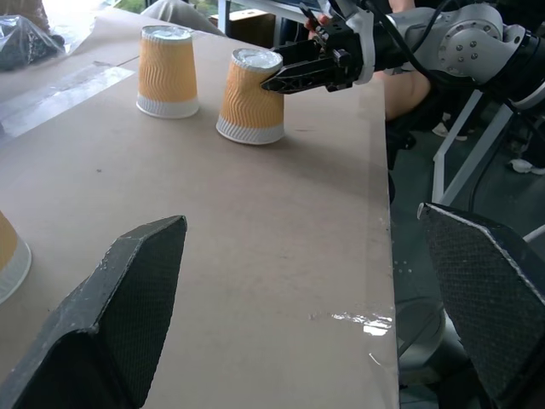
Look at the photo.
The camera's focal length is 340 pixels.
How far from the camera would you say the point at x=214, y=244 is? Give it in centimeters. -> 25.6 cm
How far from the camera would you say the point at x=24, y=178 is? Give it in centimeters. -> 27.7 cm
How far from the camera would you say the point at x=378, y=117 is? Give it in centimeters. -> 49.8 cm
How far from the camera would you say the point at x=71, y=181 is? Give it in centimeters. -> 28.3 cm
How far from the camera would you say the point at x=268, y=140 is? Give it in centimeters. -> 38.0 cm
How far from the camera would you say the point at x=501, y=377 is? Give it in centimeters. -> 6.6 cm
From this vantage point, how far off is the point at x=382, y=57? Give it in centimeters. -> 33.4 cm
